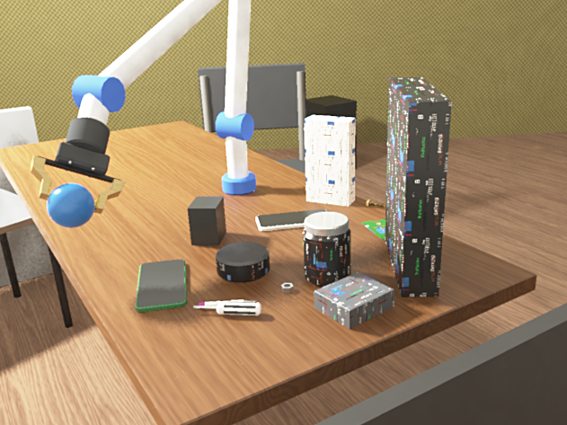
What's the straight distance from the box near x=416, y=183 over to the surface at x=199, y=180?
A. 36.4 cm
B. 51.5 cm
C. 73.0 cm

C

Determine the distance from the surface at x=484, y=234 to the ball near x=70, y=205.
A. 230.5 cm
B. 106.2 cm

A

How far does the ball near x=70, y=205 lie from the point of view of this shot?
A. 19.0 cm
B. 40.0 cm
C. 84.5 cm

C

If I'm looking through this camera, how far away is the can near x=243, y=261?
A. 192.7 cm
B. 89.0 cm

B

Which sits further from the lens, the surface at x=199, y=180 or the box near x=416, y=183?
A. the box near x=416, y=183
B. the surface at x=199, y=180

B

